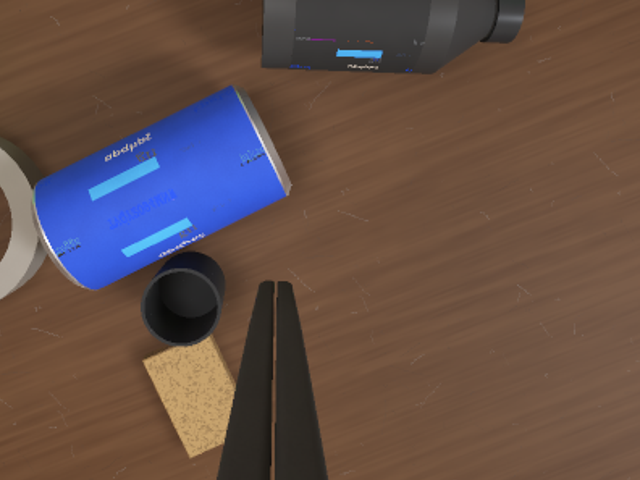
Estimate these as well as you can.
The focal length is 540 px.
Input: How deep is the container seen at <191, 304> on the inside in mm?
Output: 43 mm
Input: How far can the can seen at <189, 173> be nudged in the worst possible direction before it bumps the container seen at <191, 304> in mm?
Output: 6 mm
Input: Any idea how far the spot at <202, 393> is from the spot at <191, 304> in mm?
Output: 53 mm
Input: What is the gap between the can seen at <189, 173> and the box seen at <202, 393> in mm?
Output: 56 mm
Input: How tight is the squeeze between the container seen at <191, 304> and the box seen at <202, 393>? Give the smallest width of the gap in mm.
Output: 6 mm
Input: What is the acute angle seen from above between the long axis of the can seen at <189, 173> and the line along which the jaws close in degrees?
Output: 27°
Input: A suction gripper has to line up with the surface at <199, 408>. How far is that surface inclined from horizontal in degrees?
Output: 0°
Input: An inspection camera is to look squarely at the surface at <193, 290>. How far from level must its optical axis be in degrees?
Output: 90°
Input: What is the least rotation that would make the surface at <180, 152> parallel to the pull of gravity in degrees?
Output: 69°
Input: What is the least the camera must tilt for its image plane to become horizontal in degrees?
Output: 12°
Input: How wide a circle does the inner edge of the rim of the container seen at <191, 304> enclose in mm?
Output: 38 mm
